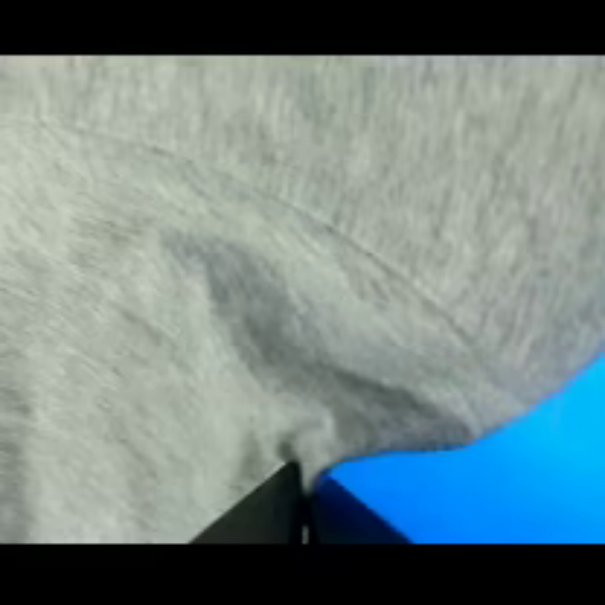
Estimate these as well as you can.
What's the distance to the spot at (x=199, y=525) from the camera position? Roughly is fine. The depth is 7in.
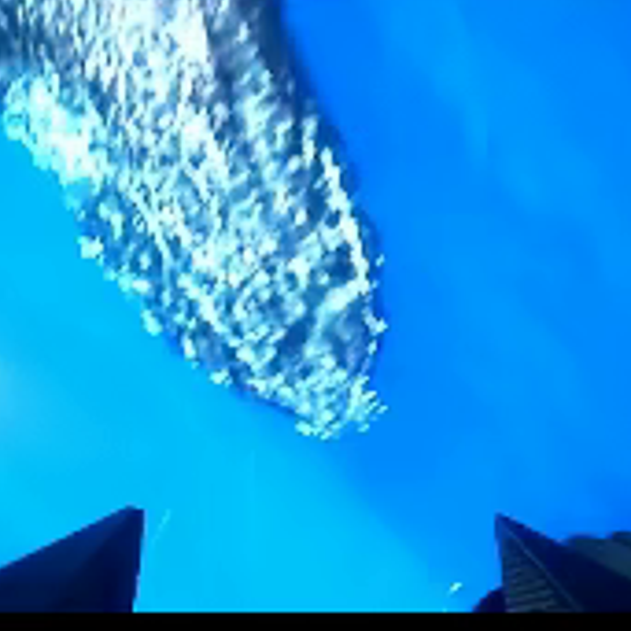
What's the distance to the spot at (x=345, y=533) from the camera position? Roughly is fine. The depth is 18in.
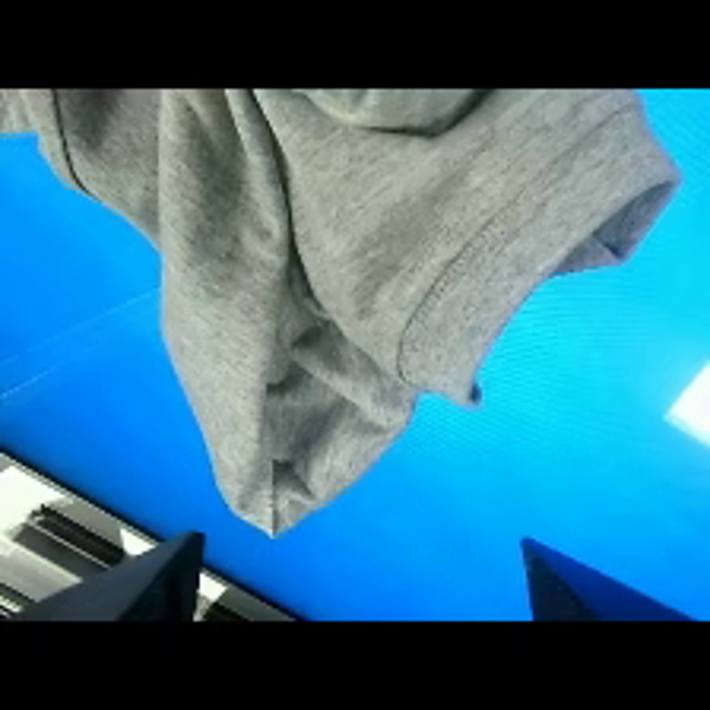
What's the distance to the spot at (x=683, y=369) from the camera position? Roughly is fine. The depth is 12in.
